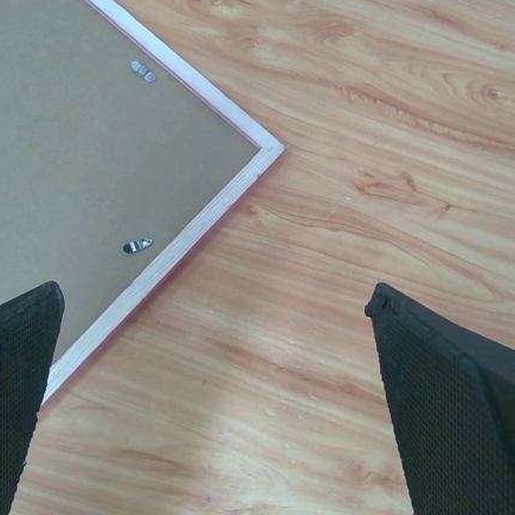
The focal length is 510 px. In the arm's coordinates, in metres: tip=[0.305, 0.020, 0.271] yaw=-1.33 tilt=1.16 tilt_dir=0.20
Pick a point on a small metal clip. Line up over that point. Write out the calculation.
Small metal clip: at (137, 245)
Where the gripper would land: (196, 348)
Error right in the image ≈ -0.049 m
Error up in the image ≈ 0.078 m
Image right, in the arm's axes = (cos(yaw), sin(yaw)) = (cos(-1.33), sin(-1.33)) = (0.238, -0.971)
Image up, in the arm's axes = (-sin(yaw), cos(yaw)) = (0.971, 0.238)
Move = error right · image right + error up · image up = -0.049 · (0.238, -0.971) + 0.078 · (0.971, 0.238) = (0.064, 0.066) m
Goal = tip + move = (0.305, 0.020) + (0.064, 0.066) = (0.369, 0.086) m
Length of the move = √(0.064² + 0.066²) = 0.092 m
Lined up before the move (within 0.02 m)? 0.092 ≥ 0.02, so no
